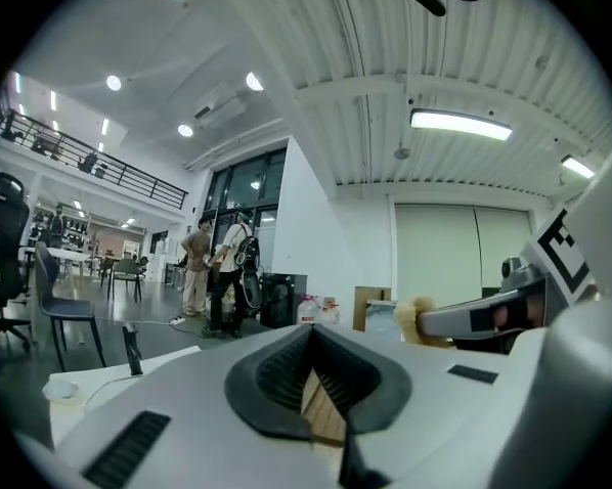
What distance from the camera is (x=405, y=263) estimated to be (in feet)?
7.403

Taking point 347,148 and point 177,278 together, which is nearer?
point 347,148

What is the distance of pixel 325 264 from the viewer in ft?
8.687

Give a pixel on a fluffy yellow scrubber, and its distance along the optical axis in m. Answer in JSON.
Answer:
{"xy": [411, 318], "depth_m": 0.127}

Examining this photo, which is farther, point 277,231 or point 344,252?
point 277,231

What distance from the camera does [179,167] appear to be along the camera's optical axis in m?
4.173

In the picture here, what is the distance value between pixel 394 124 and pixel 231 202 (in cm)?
421.5

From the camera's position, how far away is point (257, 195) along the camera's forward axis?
383.4 centimetres

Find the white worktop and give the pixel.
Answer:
(84, 388)

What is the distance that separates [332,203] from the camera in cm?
278.8

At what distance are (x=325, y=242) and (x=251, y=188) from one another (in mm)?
2701

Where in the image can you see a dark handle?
(132, 351)

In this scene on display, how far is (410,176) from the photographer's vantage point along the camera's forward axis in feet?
7.014

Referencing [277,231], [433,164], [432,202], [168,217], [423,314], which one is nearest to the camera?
[423,314]

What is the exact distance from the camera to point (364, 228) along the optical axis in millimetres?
2510

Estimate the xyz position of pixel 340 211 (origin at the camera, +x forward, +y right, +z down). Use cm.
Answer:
(270.6, 61.4, -60.2)

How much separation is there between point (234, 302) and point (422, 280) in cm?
282.0

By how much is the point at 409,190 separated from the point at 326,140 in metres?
1.664

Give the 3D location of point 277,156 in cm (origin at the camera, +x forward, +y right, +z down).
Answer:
(392.2, -77.8, -245.1)

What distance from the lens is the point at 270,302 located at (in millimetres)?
2103
